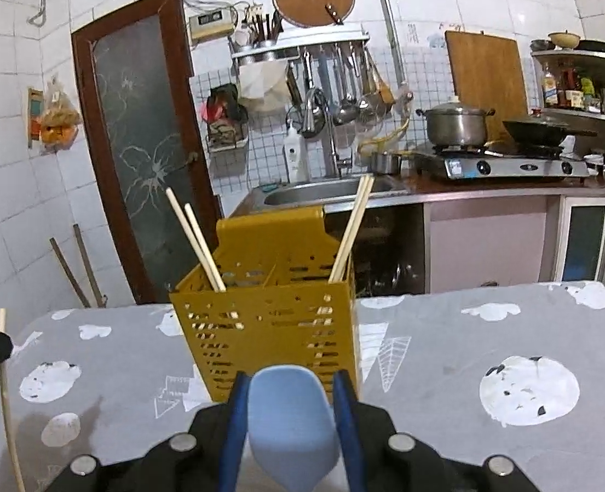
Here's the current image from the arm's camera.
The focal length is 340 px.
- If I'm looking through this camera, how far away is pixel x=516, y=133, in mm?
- 1166 millimetres.
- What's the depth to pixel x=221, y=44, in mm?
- 1331 millimetres.
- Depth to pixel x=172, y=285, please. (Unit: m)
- 1.775 metres.
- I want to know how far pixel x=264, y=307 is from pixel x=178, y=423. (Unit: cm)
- 15.6 centimetres.
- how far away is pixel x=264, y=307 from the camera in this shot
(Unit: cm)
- 25.8 centimetres.
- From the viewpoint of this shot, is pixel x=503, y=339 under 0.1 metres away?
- No.
